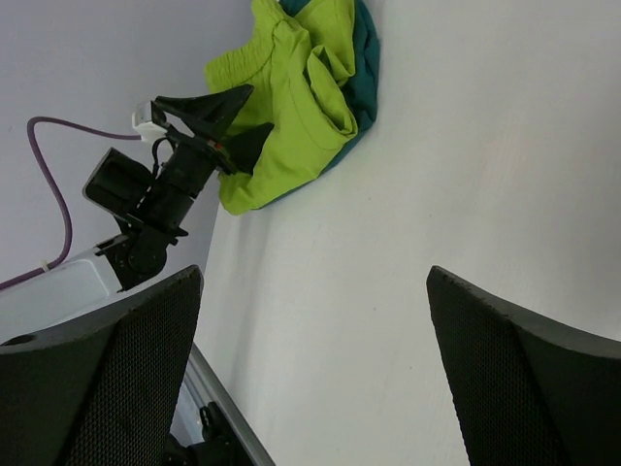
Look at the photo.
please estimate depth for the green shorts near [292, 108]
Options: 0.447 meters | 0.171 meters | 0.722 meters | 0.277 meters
0.447 meters
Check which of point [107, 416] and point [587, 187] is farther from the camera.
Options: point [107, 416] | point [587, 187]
point [587, 187]
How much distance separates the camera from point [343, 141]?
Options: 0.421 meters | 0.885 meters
0.421 meters
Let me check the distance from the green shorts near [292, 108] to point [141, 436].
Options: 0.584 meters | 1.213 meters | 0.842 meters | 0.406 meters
0.406 meters
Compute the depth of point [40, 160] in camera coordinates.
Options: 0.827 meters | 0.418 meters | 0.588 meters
0.588 meters
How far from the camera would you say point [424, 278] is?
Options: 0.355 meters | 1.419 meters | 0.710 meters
0.355 meters
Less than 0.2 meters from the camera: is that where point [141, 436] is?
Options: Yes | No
Yes
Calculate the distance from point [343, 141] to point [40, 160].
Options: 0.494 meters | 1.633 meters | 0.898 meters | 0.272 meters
0.494 meters
